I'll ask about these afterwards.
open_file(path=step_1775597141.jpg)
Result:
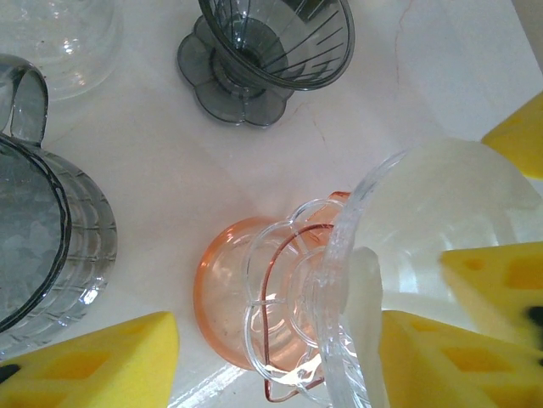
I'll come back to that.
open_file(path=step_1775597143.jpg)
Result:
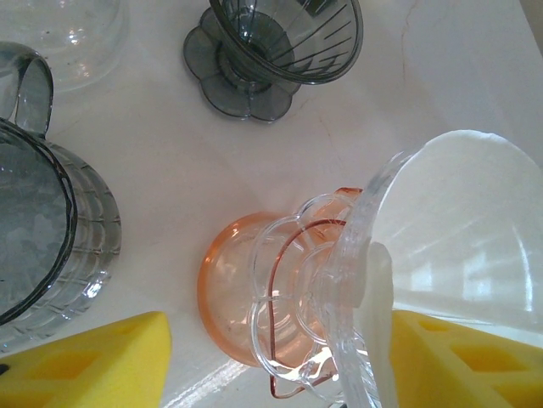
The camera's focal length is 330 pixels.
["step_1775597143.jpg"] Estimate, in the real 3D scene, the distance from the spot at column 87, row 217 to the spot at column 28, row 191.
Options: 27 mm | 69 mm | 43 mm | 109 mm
69 mm
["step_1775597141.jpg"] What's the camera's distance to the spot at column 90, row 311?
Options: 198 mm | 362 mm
198 mm
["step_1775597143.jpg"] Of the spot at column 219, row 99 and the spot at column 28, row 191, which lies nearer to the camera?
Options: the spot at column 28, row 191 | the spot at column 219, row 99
the spot at column 28, row 191
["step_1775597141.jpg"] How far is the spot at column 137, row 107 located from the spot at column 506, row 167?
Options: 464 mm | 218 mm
218 mm
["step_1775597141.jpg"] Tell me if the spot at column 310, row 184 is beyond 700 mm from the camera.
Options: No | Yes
No
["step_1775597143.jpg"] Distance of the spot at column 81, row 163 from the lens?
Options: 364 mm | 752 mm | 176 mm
176 mm
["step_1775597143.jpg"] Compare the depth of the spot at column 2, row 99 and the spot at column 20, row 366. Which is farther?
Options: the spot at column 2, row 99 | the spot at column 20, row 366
the spot at column 2, row 99
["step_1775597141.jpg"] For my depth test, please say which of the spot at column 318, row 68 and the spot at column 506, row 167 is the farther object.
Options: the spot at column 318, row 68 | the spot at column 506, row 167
the spot at column 318, row 68
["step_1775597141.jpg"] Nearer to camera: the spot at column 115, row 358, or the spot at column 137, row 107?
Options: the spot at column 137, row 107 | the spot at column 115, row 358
the spot at column 115, row 358
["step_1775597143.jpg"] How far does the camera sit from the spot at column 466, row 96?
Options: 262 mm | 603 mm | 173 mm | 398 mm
398 mm
